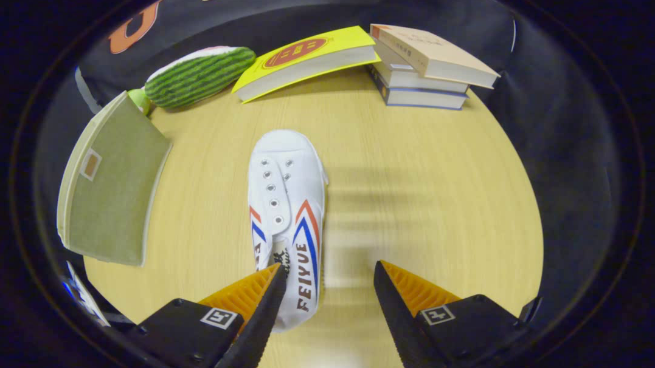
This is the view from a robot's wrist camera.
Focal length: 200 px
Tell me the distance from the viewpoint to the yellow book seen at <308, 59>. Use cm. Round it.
Around 25cm.
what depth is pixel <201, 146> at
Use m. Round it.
Around 0.28m.
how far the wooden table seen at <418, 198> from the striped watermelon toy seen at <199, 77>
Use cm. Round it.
Around 46cm.
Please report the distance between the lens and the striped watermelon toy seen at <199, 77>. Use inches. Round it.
Around 10in.
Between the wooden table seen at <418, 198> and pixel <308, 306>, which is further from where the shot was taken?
The wooden table seen at <418, 198>.
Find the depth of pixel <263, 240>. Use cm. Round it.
Around 16cm.
